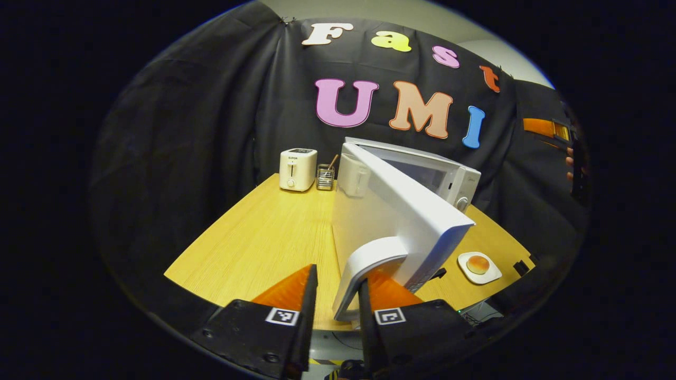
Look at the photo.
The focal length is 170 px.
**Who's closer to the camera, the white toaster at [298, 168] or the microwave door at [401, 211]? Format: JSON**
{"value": "microwave door"}

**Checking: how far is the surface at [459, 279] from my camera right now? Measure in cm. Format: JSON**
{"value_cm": 25.8}

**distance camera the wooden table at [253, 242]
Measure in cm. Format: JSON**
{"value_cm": 33.7}

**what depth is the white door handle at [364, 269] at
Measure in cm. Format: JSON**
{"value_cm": 10.5}

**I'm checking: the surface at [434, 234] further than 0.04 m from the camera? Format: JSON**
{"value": true}

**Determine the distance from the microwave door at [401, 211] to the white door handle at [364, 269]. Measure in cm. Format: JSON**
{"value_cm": 5.7}

